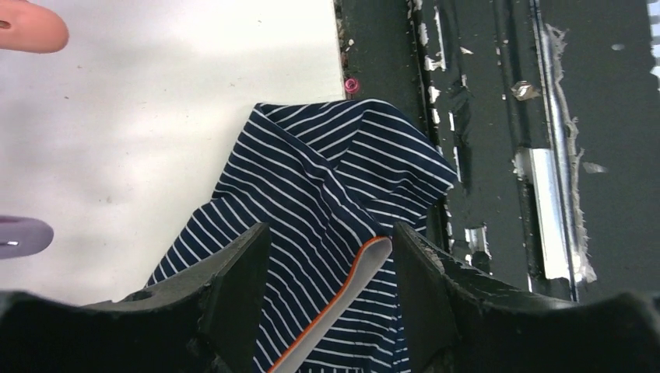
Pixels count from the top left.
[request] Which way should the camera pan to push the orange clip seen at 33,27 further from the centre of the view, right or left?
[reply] right
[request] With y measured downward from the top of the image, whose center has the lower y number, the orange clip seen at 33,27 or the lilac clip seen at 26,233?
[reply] the orange clip
